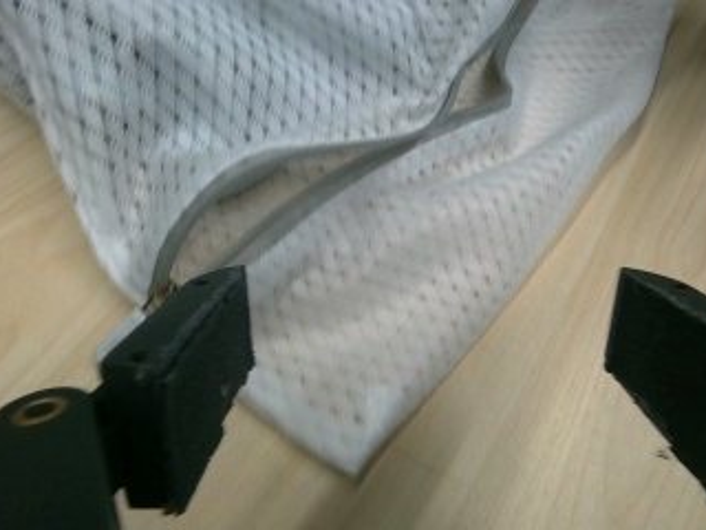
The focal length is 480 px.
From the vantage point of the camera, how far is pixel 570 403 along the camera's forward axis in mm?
143

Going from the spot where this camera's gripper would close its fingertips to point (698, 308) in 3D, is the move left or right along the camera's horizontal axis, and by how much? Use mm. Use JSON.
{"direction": "right", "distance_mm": 37}

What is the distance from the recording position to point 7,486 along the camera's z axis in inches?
2.03

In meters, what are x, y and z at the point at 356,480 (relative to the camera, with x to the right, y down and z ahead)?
(0.001, 0.058, 0.129)

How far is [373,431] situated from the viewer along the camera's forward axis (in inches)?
5.32

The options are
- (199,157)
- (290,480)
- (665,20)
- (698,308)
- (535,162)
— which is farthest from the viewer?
(665,20)

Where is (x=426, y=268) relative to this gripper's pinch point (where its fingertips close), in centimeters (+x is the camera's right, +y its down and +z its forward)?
(0.7, -0.6, 4.9)

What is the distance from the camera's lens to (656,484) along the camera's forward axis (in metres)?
0.133

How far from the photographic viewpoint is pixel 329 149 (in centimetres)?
16.6

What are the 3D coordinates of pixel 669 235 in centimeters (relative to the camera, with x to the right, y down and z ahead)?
(12.3, -1.2, 17.7)

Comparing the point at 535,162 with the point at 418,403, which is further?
the point at 535,162

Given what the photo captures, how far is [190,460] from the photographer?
0.071 metres

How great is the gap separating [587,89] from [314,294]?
6.18 inches

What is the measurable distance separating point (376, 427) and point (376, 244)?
6.0 centimetres

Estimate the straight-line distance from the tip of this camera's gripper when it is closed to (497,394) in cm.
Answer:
5.1

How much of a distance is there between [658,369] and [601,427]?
7.4 cm

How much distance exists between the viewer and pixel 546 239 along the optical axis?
0.171 metres

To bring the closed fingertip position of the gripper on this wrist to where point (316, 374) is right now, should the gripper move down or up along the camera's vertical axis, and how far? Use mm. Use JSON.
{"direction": "down", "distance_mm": 25}

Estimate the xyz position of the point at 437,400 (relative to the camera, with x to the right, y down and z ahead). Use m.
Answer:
(0.025, 0.040, 0.141)

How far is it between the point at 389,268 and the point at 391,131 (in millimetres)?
51

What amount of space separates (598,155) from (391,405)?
0.444 feet

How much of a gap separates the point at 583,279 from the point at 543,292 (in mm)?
17

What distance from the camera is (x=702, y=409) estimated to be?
6.8cm

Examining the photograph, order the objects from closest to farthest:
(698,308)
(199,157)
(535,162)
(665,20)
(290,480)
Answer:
(698,308) < (290,480) < (199,157) < (535,162) < (665,20)

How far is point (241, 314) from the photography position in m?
0.091

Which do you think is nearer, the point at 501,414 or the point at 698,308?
the point at 698,308

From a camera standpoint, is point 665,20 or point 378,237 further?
point 665,20
